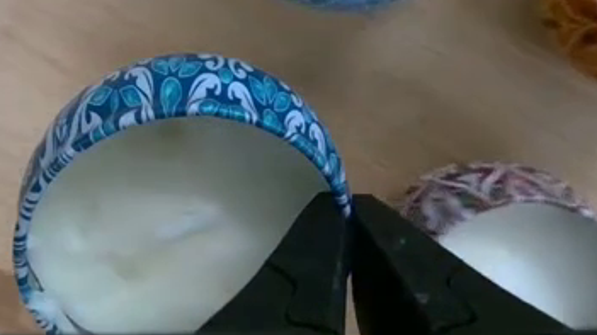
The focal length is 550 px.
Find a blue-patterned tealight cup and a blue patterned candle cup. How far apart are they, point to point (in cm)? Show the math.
Blue-patterned tealight cup: pixel (179, 94), depth ≈ 8.8 cm
Blue patterned candle cup: pixel (182, 160), depth ≈ 9.9 cm
Offset across the image ≈ 1.2 cm
Depth offset = 9.9 − 8.8 = 1.1 cm
Distance = √(offset across the image² + depth offset²) = √(1.2² + 1.1²) = 1.6 cm
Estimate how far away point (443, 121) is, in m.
0.145
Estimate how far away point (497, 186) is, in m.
0.120
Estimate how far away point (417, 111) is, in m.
0.144
